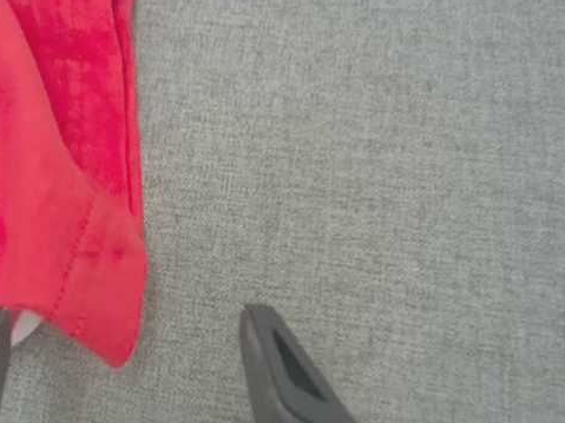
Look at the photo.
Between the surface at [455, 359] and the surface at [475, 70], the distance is 8.1 centimeters.
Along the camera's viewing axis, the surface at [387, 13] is 18.2 centimeters out.
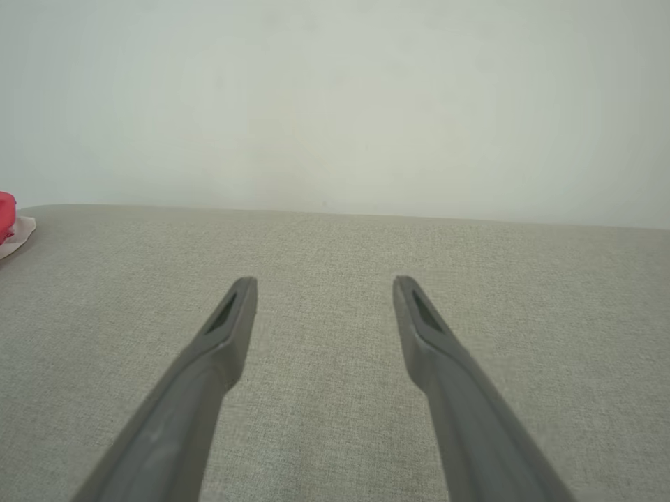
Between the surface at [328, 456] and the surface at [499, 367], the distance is 12.4 centimeters.
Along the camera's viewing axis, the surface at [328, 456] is 19.0 centimeters out.
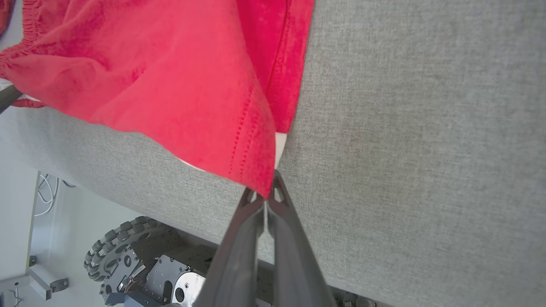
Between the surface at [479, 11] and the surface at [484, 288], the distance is 11.3 centimeters.
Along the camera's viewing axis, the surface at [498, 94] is 7.6 centimeters out.
